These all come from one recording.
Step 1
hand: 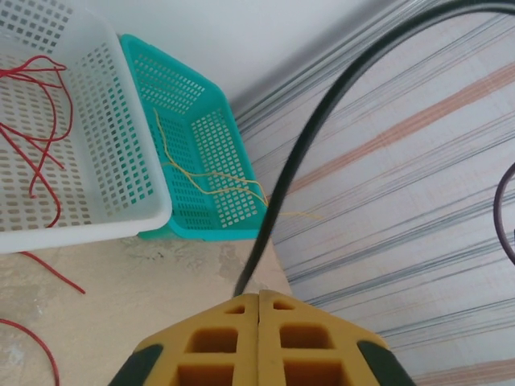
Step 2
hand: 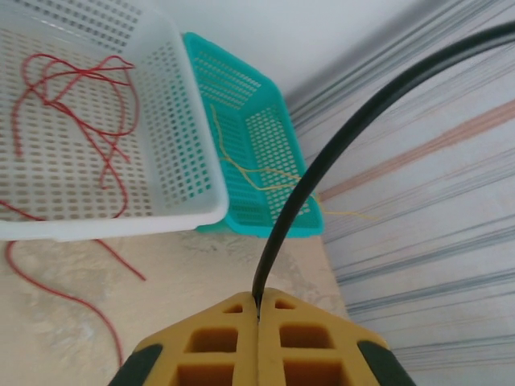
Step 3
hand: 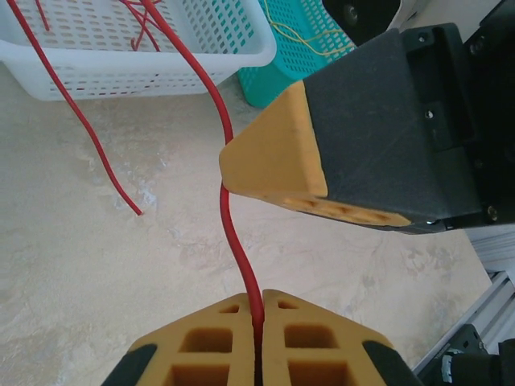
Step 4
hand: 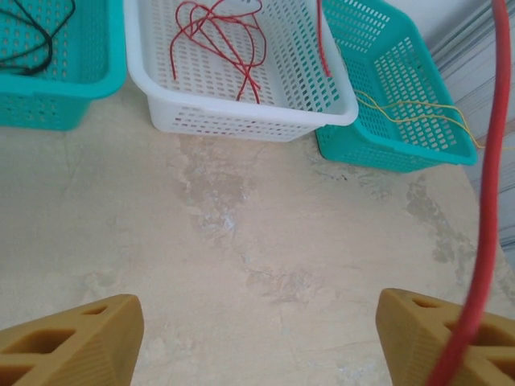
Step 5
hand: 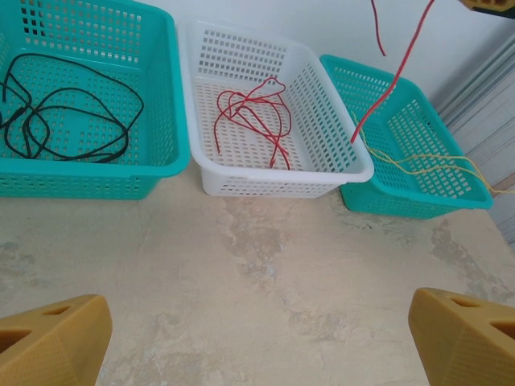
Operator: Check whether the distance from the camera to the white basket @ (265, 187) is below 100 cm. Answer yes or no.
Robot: yes
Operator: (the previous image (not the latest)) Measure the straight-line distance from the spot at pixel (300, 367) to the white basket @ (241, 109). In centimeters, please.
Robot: 27.3 cm
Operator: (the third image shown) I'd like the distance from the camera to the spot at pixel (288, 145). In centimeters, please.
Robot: 9.2 cm
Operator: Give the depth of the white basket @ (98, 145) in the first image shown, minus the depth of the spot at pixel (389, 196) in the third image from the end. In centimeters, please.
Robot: 35.2 cm
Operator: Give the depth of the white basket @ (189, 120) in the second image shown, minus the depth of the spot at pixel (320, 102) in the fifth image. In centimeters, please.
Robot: -12.2 cm
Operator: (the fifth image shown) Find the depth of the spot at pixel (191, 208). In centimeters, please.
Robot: 43.6 cm
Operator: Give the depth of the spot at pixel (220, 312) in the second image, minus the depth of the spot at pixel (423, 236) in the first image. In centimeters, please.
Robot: -61.5 cm
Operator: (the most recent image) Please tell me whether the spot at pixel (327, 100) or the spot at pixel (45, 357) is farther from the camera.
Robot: the spot at pixel (327, 100)
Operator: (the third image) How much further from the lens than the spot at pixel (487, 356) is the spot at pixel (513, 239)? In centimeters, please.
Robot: 21.7 cm
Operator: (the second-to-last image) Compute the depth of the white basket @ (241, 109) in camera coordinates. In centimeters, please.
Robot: 30.0 cm
